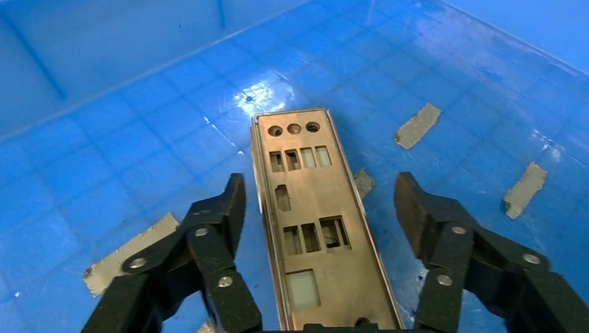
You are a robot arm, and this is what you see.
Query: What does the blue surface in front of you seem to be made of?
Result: It seems to be made of shiny plastic.
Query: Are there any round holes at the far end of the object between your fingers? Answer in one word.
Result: Yes
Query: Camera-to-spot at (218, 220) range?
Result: 12.3 centimeters
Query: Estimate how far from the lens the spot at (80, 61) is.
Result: 18.9 centimeters
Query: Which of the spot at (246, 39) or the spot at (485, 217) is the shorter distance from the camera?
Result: The spot at (485, 217)
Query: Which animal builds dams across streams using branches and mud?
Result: Beavers build dams across streams using branches and mud.
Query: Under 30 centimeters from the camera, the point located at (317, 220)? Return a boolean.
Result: True
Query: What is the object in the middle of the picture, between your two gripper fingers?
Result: A flat metal part with cutouts
